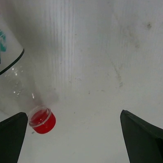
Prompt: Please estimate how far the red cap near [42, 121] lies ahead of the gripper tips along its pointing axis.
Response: 1.0 inches.

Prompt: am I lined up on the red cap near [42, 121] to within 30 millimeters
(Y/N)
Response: N.

